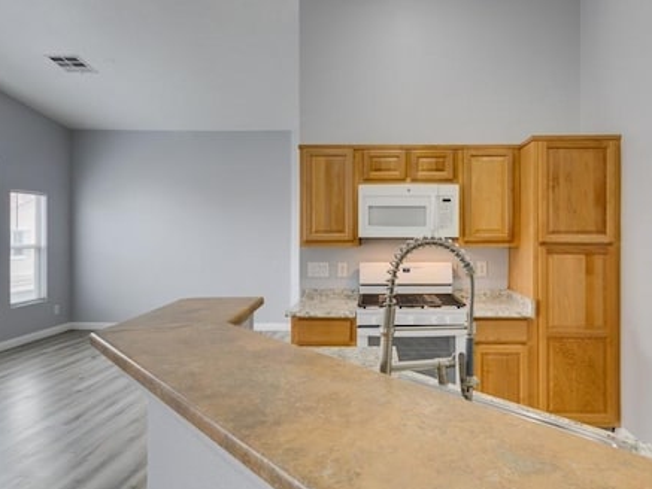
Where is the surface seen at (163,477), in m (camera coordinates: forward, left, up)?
(1.24, 0.41, -0.60)

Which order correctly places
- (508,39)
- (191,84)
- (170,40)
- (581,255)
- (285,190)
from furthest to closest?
(285,190) → (191,84) → (170,40) → (508,39) → (581,255)

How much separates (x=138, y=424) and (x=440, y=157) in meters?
3.03

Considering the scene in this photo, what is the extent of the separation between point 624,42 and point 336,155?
83.7 inches

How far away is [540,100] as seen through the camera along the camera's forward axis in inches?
136

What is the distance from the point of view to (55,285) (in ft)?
21.9

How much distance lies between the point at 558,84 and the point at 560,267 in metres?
1.66

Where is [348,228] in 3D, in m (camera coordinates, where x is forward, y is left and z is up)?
(3.46, -0.19, 0.13)

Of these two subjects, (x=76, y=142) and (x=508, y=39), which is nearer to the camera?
(x=508, y=39)

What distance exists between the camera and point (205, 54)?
4.64m

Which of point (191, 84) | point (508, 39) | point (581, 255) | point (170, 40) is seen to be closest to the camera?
point (581, 255)

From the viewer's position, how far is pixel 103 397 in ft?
13.6

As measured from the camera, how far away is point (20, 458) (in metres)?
3.12

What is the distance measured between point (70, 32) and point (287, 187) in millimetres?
2969

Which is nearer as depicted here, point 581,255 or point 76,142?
point 581,255

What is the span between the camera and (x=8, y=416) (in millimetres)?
3825

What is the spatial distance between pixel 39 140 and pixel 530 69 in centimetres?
612

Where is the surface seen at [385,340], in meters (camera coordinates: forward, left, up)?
(1.21, -0.17, -0.26)

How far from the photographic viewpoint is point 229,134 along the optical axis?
21.3 ft

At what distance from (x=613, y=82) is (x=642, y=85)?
389 mm

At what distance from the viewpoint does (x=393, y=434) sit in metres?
0.61

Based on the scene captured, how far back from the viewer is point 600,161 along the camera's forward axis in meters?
2.75

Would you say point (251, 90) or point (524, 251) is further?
point (251, 90)
